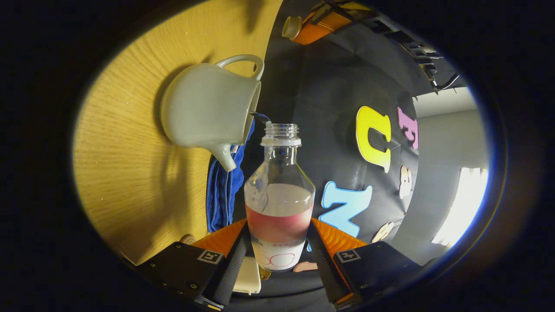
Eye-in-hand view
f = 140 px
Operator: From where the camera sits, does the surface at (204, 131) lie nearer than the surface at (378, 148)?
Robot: Yes
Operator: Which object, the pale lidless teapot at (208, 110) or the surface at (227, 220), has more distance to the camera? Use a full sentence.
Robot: For the pale lidless teapot at (208, 110) versus the surface at (227, 220), the deeper object is the surface at (227, 220).
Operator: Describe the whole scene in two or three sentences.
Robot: A clear bottle with a pinkish band stands between the orange-tipped fingers of a gripper, seen through a round wide-angle view. To its left are a pale teapot on a wood-grain surface and some bunched blue fabric. To its right, colourful letters lie on a dark surface, with a bright area beyond them.
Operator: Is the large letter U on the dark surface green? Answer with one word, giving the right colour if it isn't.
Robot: Yellow
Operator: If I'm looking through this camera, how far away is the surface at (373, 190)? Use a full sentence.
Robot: Measured from the camera, the surface at (373, 190) is 56.9 cm away.
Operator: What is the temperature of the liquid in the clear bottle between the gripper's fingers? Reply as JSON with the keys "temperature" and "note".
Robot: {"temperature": null, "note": "The photo can't show how warm or cold the liquid is."}
